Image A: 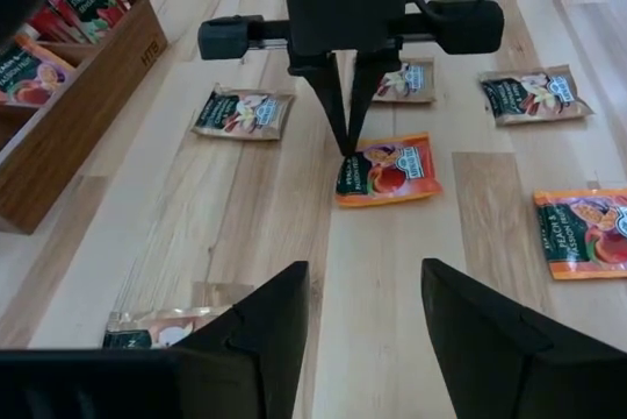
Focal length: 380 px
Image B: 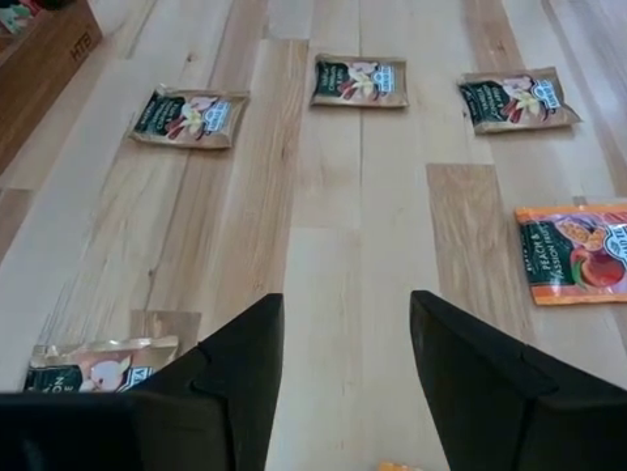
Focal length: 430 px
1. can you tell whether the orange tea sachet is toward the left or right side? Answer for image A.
right
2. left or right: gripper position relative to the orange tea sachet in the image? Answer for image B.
left
